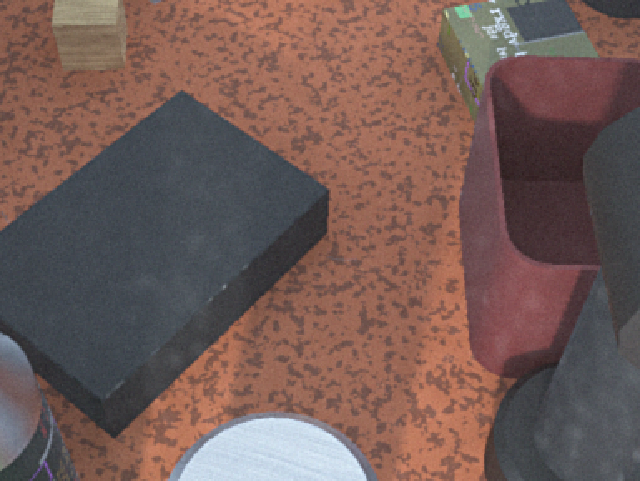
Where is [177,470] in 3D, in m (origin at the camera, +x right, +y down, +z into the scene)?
(-0.042, 0.068, 0.311)

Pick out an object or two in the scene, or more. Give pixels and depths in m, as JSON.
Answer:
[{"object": "cube", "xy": [90, 25], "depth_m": 0.541}, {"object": "box", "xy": [143, 258], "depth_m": 0.454}]

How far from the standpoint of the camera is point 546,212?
20.24 inches

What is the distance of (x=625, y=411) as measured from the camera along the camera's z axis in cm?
34.4

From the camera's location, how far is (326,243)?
50.4 centimetres

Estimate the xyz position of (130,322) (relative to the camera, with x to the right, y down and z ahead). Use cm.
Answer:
(-7.8, 3.4, 43.6)

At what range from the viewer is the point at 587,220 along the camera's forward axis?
512mm

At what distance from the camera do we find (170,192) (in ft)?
1.56

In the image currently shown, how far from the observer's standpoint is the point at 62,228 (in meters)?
0.46

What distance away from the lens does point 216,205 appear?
471 millimetres

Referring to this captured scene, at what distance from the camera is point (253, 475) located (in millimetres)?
308
